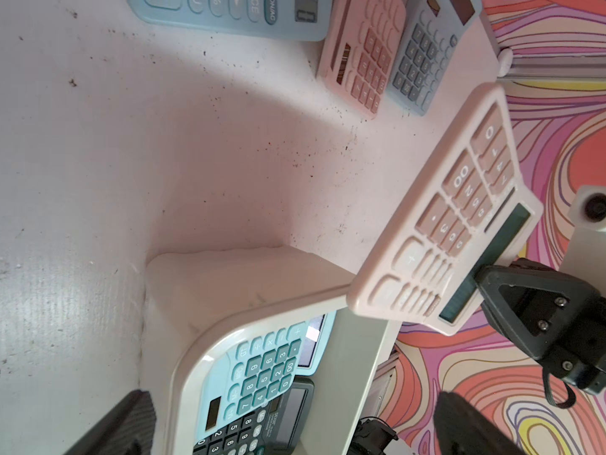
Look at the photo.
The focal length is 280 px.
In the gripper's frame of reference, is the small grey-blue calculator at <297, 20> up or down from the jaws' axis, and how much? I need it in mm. It's 139 mm up in the gripper's frame.
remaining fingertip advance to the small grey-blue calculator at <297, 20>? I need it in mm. Approximately 216 mm.
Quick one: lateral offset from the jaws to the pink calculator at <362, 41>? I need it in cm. That's 5.4 cm to the right.
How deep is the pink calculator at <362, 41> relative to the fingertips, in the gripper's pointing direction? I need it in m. 0.284 m from the fingertips.
